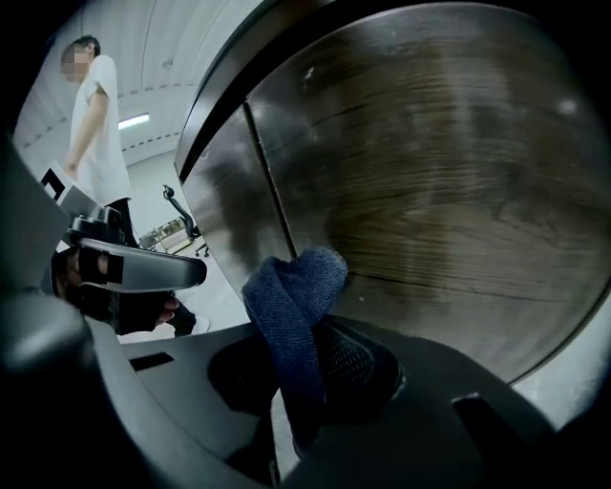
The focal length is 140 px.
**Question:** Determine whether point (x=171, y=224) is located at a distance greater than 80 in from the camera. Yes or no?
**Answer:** yes

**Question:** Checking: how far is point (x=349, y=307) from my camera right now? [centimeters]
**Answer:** 16.3 cm

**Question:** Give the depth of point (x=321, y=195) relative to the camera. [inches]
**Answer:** 4.5 in

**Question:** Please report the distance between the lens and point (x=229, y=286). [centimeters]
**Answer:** 101.7 cm

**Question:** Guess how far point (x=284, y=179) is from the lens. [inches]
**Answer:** 5.0 in

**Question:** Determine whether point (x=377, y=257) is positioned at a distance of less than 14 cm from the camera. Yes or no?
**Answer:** yes

